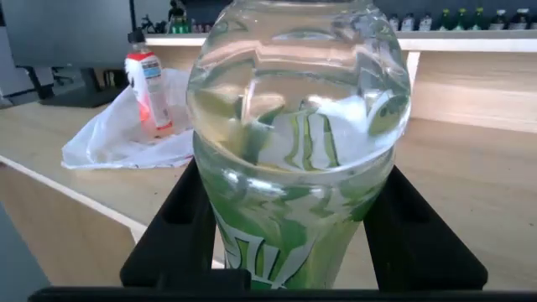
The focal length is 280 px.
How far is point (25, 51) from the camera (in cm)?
100.9
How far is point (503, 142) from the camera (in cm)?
45.5
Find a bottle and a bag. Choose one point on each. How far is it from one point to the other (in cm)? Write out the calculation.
Bottle: pixel (143, 62), depth ≈ 50.5 cm
Bag: pixel (111, 145), depth ≈ 52.8 cm
Offset across the image ≈ 16.8 cm
Depth offset = 52.8 − 50.5 = 2.3 cm
Total distance = √(offset across the image² + depth offset²) = √(16.8² + 2.3²) = 17.0 cm
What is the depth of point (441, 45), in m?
0.427
